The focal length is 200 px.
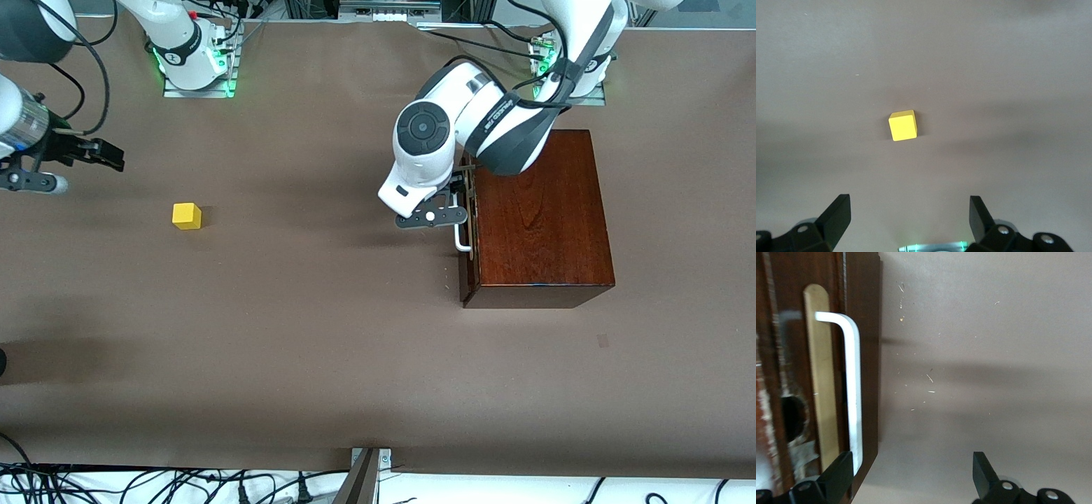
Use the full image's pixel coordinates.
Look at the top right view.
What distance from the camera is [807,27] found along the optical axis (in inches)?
15.70

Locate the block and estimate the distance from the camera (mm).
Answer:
(902,126), 407 mm

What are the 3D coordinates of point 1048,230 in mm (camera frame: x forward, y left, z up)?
(564, -344, -291)

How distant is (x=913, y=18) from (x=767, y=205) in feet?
1.905

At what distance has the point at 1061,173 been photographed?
1.662 feet

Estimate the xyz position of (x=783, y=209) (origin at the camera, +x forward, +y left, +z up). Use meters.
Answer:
(0.527, 0.372, -0.218)

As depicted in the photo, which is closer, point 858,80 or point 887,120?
point 858,80

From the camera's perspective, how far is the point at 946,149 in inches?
18.98

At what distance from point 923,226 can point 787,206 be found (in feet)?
1.187

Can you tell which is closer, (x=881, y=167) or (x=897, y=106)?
(x=897, y=106)

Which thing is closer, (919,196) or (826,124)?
(826,124)

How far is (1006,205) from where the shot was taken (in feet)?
1.753

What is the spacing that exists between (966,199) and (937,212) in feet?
0.283

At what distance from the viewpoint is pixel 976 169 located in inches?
19.69

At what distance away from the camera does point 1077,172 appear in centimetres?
50.7

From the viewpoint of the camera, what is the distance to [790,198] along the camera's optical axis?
20.39 inches

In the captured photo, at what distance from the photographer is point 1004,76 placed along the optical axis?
1.419ft

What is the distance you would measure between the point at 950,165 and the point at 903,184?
0.128 metres
